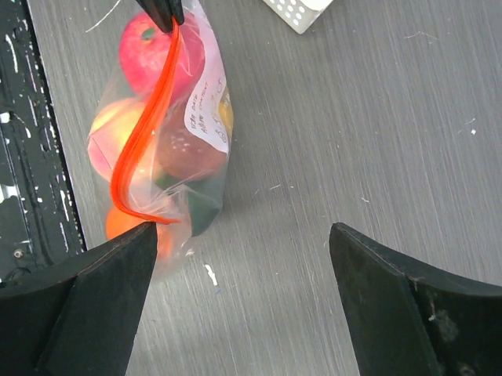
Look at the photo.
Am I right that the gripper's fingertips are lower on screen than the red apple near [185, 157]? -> Yes.
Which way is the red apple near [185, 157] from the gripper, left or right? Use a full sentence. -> Relative to the end effector, the red apple near [185, 157] falls on the left.
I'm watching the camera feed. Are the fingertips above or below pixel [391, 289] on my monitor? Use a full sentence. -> In the image, the fingertips are above pixel [391, 289].
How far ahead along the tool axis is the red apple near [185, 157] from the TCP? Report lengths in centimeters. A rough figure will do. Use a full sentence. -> For the fingertips to be even with the red apple near [185, 157], the arm must advance 8 centimeters.
